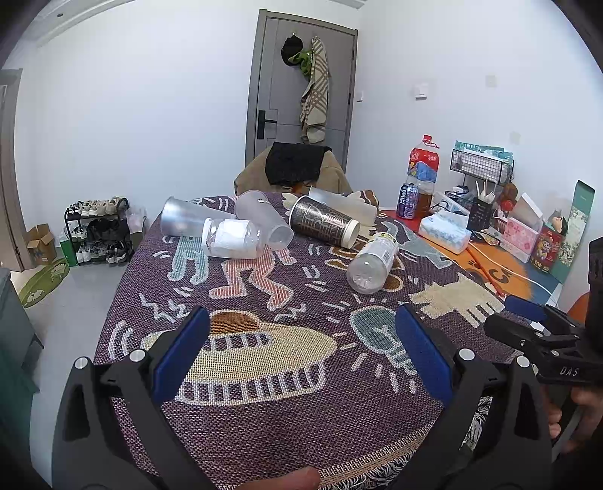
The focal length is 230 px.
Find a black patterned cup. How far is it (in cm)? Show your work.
Location: (311, 218)
Endpoints: (317, 238), (331, 208)
Span in pixels = sqrt((331 - 317)**2 + (238 - 208)**2) = 33 px
True span ~ 7.0 cm
Distance = focal length * true span / span in pixels = 230 * 7.0 / 33 = 48.8 cm
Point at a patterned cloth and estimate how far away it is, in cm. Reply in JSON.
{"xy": [302, 375], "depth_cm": 21.9}
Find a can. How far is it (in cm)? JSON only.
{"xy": [409, 193], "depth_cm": 68.4}
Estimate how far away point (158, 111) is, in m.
1.32
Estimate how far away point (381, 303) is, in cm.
33.0
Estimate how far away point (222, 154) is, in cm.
167.9
